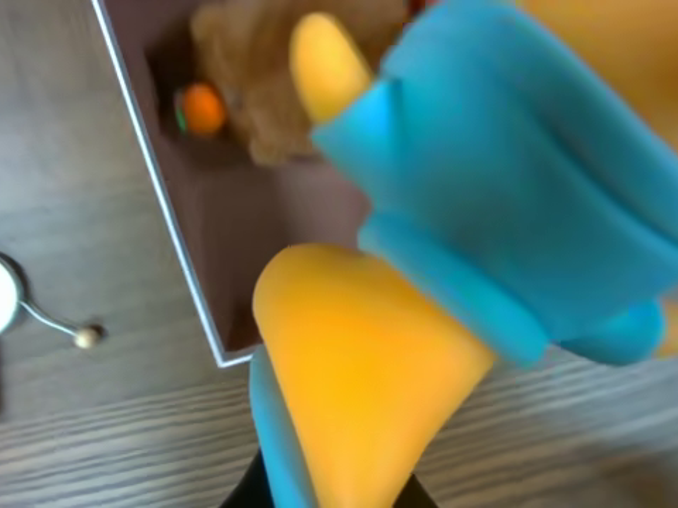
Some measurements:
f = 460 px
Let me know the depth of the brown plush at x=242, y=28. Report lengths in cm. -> Its depth is about 19.2 cm.
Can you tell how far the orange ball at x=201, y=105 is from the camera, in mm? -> Roughly 208 mm.
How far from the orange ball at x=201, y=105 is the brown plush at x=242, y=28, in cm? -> I'd say 3.8 cm.
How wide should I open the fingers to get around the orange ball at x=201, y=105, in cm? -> That'd be about 1.9 cm.
